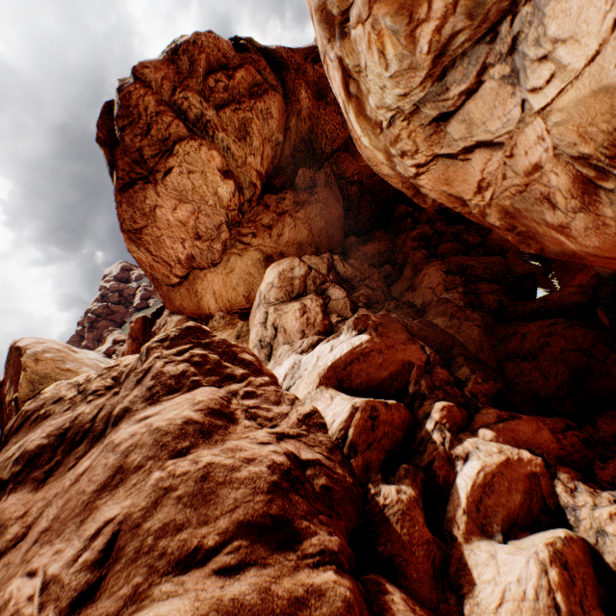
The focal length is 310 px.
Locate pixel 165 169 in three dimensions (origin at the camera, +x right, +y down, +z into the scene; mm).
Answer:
(-11819, -11421, 25469)

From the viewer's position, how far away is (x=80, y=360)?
2828 centimetres

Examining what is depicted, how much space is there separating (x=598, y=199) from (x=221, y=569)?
12241 millimetres

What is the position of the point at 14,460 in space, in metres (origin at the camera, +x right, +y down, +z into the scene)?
(-11.37, 5.92, 11.95)

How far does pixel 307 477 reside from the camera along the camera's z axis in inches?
387

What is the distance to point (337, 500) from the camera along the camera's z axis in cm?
954

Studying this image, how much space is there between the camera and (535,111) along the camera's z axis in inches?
288

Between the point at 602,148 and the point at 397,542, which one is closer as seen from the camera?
the point at 602,148

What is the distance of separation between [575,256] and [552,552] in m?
8.56

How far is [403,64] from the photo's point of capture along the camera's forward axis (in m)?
10.9

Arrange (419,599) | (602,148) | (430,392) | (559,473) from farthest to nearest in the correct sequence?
(430,392)
(559,473)
(419,599)
(602,148)

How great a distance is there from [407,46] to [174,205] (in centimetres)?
2235

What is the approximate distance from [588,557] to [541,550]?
6.53 feet

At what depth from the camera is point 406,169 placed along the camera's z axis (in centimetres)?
1438

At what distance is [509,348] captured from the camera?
19.6 m

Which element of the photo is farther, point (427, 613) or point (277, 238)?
point (277, 238)

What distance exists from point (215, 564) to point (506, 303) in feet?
85.9

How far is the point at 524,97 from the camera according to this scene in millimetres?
7609

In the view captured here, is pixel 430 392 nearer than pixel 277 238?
Yes

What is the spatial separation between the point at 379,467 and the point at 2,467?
14800mm

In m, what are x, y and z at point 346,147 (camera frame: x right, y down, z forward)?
(4.28, -17.61, 33.84)

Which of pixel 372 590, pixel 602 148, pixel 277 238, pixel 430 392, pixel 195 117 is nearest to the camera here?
pixel 602 148

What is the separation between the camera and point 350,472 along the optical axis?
10.8 m
